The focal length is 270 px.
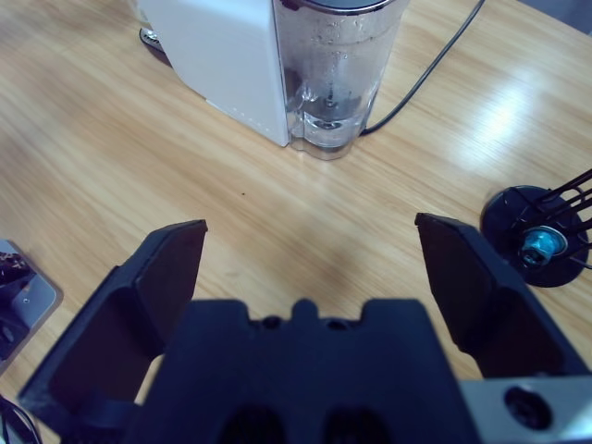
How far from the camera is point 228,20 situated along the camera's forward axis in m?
0.207

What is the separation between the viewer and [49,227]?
0.304 m

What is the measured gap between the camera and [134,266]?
0.079 m

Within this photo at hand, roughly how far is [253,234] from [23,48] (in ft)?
1.588

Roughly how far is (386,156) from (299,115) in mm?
117

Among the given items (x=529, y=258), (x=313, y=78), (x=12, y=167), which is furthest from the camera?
(x=12, y=167)

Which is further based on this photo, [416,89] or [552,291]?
[416,89]

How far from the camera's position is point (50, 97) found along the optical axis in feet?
1.184

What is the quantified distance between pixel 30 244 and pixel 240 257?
23.9 cm

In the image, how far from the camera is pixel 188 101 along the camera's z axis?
35.3 cm

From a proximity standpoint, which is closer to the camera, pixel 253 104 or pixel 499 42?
pixel 253 104

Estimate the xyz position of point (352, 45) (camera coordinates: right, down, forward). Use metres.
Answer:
(0.033, -0.128, 0.185)

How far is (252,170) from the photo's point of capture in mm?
320

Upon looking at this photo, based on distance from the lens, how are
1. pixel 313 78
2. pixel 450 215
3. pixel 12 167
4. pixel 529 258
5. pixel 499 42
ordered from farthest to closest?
pixel 499 42 → pixel 12 167 → pixel 450 215 → pixel 529 258 → pixel 313 78

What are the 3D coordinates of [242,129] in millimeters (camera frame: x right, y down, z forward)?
(-74, -128, 337)

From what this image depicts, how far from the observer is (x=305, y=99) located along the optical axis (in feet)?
0.801

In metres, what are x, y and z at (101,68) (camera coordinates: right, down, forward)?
(-0.280, -0.230, 0.373)

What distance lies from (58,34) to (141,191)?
329 millimetres

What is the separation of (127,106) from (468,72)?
0.447 metres

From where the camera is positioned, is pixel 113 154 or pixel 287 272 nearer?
pixel 287 272

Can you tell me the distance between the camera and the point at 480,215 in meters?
0.298

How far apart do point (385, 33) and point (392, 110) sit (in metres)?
0.156

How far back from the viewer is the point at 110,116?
1.143 ft
